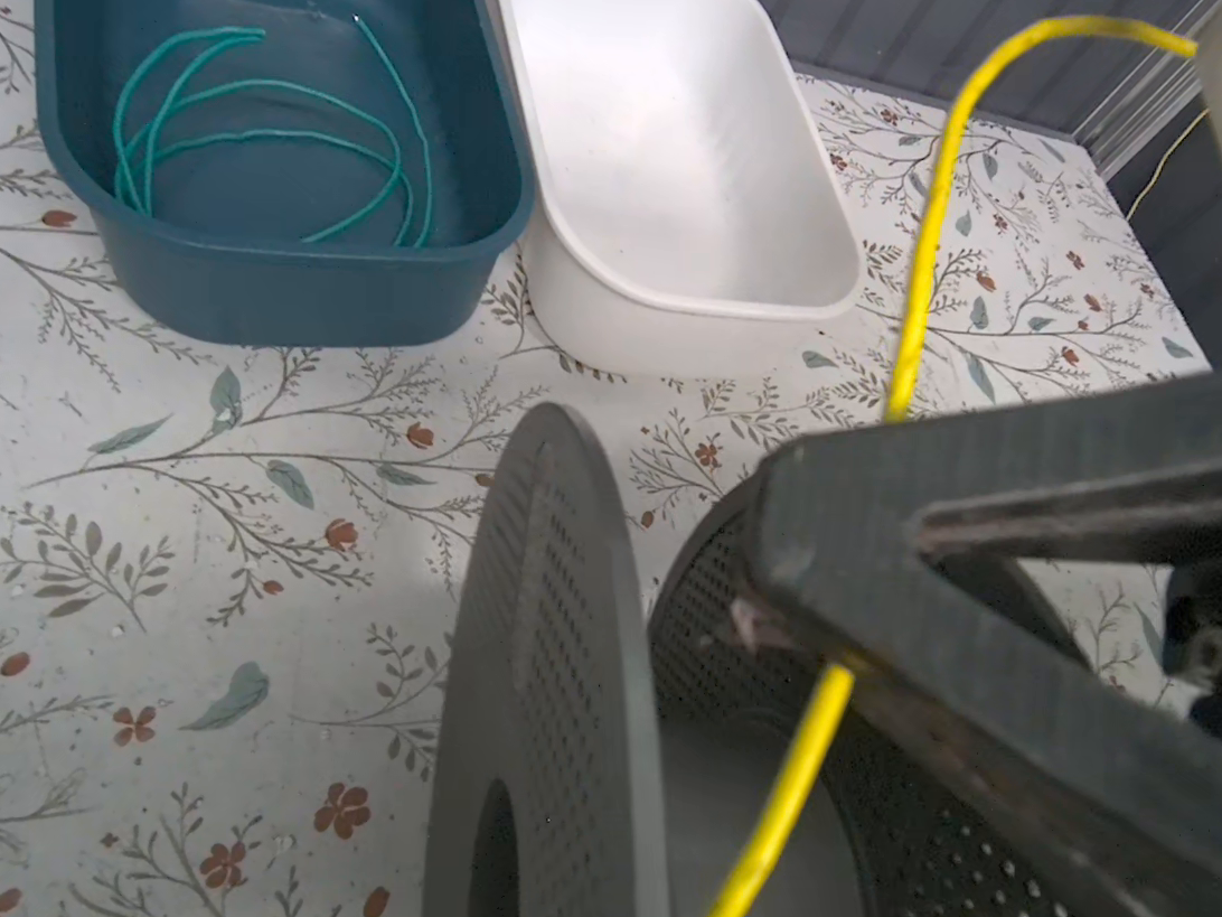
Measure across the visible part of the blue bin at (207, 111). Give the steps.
Real size ~ 16.7 cm
Edge pixels: (39, 111), (513, 111)
Size in pixels = 513 - 39 = 474 px
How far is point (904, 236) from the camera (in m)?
0.505
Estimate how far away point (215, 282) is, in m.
0.257
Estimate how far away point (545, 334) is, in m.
0.358
